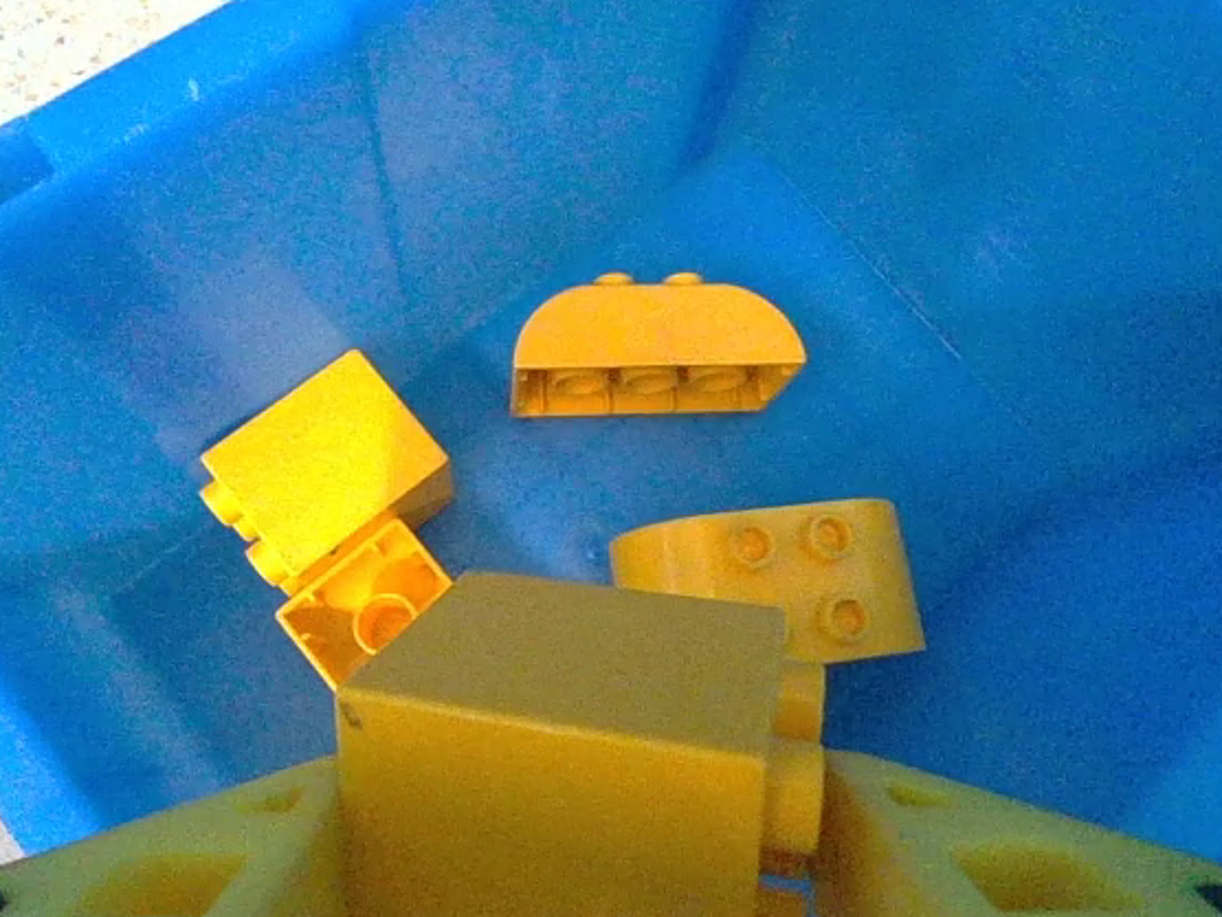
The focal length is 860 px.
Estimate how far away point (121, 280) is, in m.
0.119
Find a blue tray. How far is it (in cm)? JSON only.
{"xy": [530, 119], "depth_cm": 16.1}
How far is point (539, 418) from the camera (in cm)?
21.2
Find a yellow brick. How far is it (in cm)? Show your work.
Position in the image: (557, 746)
Edge pixels: (339, 769), (765, 819)
Apparent span = √((765 − 339)² + (819 − 769)²) = 429 px
Physical span ≈ 3.8 cm
Distance from the camera = focal length × physical span / apparent span = 860 × 3.8 / 429 = 7.6 cm
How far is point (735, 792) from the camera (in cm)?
7.2
